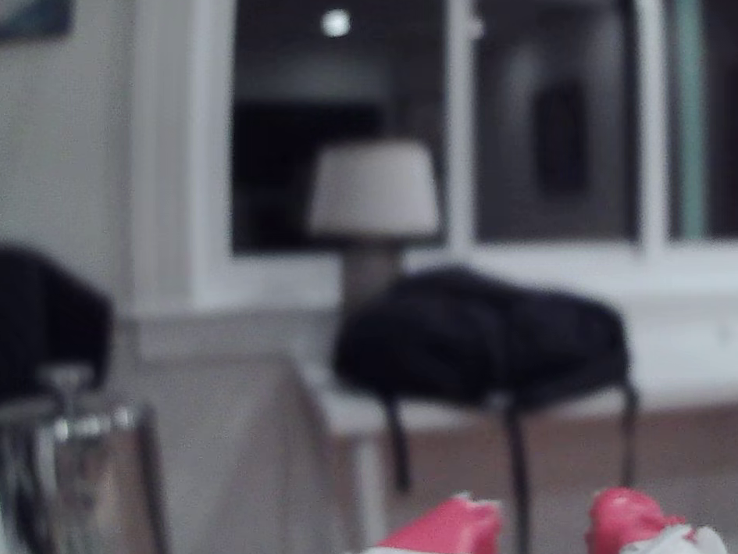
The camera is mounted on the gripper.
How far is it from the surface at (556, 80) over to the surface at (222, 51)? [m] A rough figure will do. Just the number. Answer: 0.7
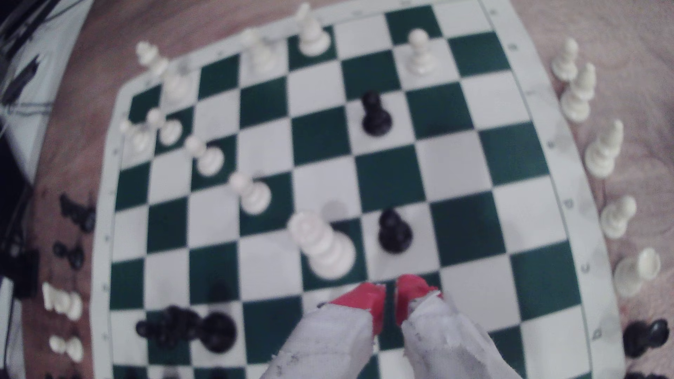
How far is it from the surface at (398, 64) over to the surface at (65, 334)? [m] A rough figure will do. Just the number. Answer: 0.3
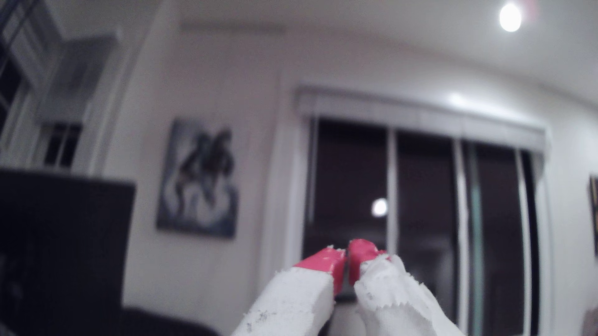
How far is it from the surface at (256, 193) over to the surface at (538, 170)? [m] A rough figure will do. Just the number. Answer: 1.7
